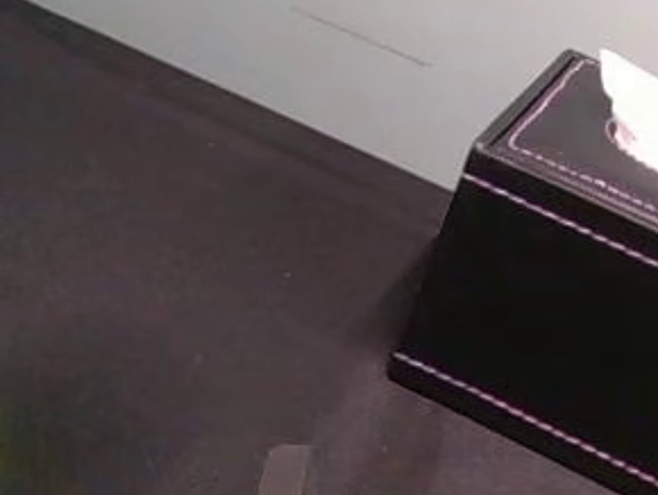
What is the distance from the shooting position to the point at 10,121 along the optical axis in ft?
1.285

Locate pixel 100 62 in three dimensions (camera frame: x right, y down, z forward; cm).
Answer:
(-10.9, -8.9, 45.5)

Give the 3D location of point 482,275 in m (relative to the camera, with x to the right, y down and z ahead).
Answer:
(0.048, 0.009, 0.278)

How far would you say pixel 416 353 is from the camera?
304mm

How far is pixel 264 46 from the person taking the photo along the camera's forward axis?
2.457 ft

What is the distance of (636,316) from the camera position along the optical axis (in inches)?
10.21

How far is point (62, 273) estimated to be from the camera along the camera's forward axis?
1.052ft

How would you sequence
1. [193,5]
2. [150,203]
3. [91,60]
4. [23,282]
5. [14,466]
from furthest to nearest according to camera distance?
[193,5] → [91,60] → [150,203] → [23,282] → [14,466]

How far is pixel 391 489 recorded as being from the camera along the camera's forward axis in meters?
0.271

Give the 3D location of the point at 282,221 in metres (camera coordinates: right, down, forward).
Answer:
(-0.018, -0.011, 0.379)

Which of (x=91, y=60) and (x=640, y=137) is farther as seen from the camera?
(x=91, y=60)

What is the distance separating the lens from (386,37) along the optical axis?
2.284ft

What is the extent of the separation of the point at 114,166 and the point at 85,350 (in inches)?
4.46

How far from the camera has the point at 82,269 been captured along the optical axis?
0.324 meters

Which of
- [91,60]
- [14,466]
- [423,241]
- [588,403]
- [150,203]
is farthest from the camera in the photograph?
[91,60]

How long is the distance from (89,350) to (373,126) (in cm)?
47.6

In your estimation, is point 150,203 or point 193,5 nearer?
point 150,203

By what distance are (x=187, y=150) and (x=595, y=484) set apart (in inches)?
8.90

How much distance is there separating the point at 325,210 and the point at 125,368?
0.440ft

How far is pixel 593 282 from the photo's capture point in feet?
0.856

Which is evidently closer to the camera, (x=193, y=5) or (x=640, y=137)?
(x=640, y=137)

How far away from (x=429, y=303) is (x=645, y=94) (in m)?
0.101

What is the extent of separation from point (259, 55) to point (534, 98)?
1.576ft
